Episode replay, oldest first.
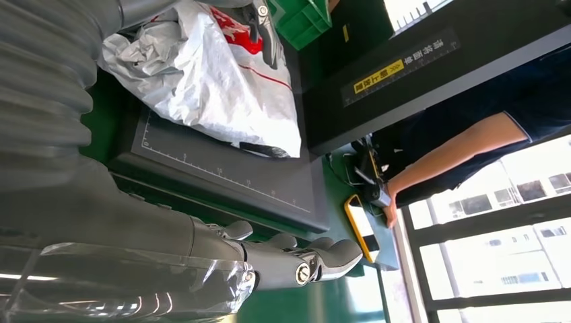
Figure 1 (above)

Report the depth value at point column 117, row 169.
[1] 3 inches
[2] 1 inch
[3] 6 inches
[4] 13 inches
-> [4]
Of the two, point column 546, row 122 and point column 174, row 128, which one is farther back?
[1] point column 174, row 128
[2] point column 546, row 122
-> [2]
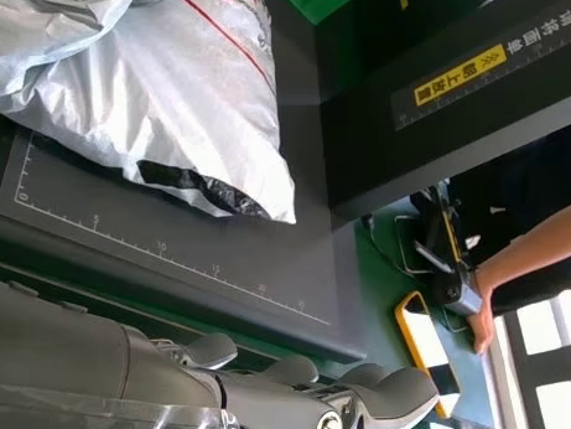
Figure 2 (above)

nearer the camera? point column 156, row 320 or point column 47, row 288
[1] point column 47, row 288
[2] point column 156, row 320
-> [1]
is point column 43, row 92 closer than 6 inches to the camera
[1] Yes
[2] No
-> [2]
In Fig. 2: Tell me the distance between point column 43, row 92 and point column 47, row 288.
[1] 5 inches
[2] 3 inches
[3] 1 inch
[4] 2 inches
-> [1]
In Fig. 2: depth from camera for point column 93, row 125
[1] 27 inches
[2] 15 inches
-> [2]
